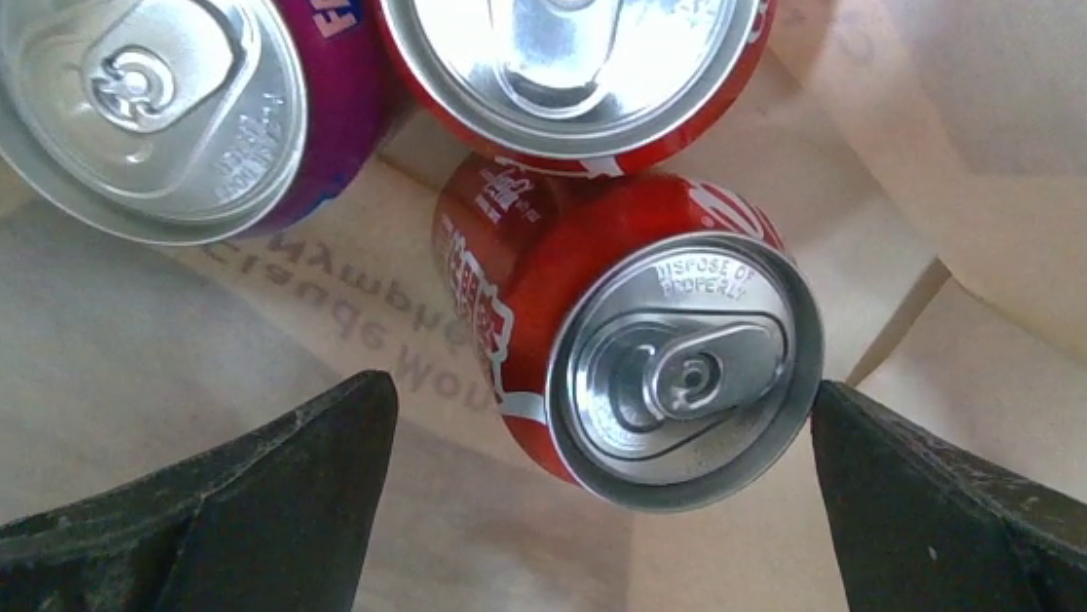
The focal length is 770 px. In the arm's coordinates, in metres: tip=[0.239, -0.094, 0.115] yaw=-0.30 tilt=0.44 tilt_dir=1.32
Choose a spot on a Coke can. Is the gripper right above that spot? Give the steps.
Coke can: pixel (639, 308)
Where the gripper would land: (615, 395)
Offset right in the picture ≈ 0.005 m
Offset up in the picture ≈ 0.028 m
Picture right, in the arm's axes = (cos(yaw), sin(yaw)) = (cos(-0.30), sin(-0.30)) = (0.955, -0.296)
Picture up, in the arm's axes = (-sin(yaw), cos(yaw)) = (0.296, 0.955)
Move = offset right × picture right + offset up × picture up = 0.005 × (0.955, -0.296) + 0.028 × (0.296, 0.955) = (0.013, 0.025) m
New position = tip + move = (0.239, -0.094) + (0.013, 0.025) = (0.252, -0.069) m
Length of the move = √(0.013² + 0.025²) = 0.028 m
Lined up (within 0.02 m)? 0.028 ≥ 0.02, so no
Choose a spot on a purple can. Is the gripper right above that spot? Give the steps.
Purple can: pixel (189, 69)
Where the gripper would land: (615, 395)
Offset right in the picture ≈ -0.063 m
Offset up in the picture ≈ 0.063 m
Picture right, in the arm's axes = (cos(yaw), sin(yaw)) = (cos(-0.30), sin(-0.30)) = (0.955, -0.296)
Picture up, in the arm's axes = (-sin(yaw), cos(yaw)) = (0.296, 0.955)
Move = offset right × picture right + offset up × picture up = -0.063 × (0.955, -0.296) + 0.063 × (0.296, 0.955) = (-0.042, 0.079) m
New position = tip + move = (0.239, -0.094) + (-0.042, 0.079) = (0.197, -0.015) m
Length of the move = √((-0.042)² + 0.079²) = 0.089 m
Lined up (within 0.02 m)? 0.089 ≥ 0.02, so no
